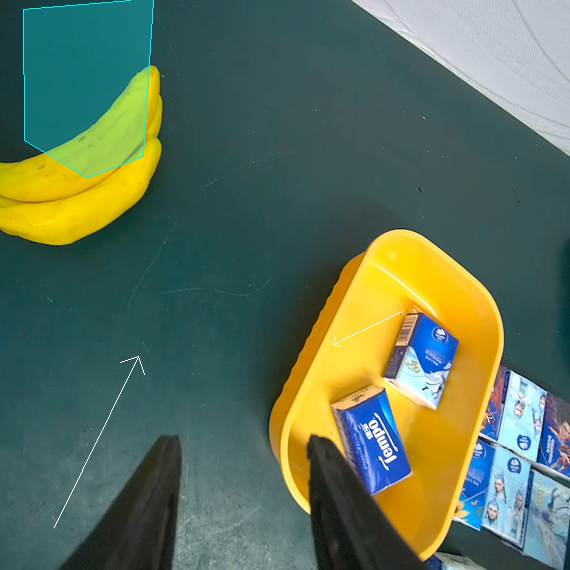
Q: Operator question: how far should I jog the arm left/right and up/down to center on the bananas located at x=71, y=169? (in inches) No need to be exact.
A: left: 5, then up: 2
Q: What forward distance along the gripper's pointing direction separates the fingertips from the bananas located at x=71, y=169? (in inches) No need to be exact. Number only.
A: 7
